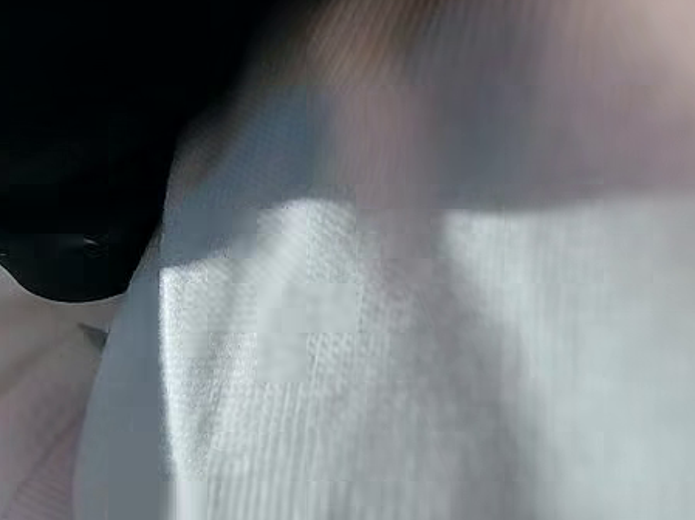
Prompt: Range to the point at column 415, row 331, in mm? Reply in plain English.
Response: Somewhere near 60 mm.

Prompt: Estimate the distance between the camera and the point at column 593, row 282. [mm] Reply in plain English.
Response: It's 68 mm away.

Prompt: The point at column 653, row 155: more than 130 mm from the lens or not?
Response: Nope

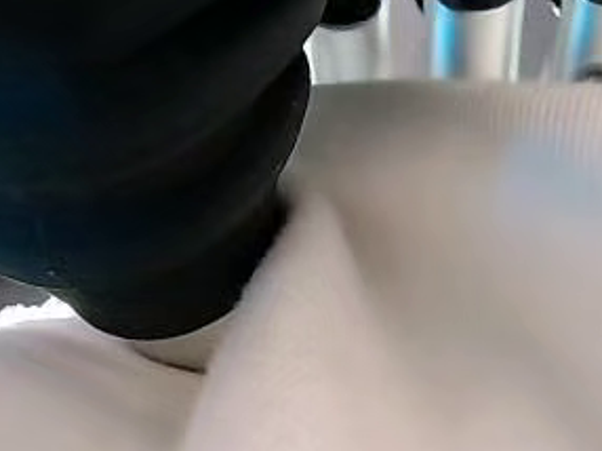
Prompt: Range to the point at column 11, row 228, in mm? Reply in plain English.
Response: Somewhere near 78 mm.

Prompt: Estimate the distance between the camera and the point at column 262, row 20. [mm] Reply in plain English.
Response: It's 66 mm away.

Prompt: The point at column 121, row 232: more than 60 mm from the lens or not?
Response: Yep

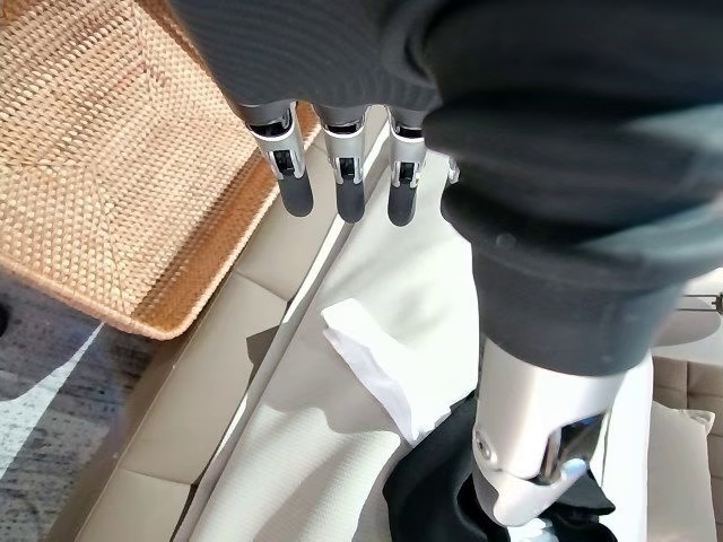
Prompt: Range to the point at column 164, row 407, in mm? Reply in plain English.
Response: Somewhere near 366 mm.

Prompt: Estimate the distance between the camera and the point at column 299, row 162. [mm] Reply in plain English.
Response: It's 144 mm away.

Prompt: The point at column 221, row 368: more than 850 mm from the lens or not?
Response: Nope

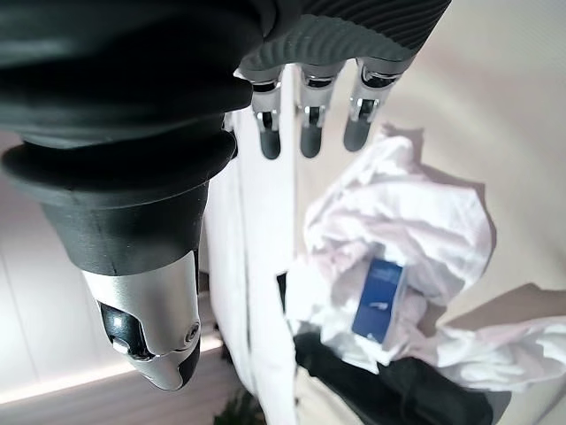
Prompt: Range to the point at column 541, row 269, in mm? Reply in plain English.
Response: Somewhere near 301 mm.

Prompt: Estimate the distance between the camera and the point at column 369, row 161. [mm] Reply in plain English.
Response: It's 414 mm away.

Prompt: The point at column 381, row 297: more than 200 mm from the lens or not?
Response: Yep

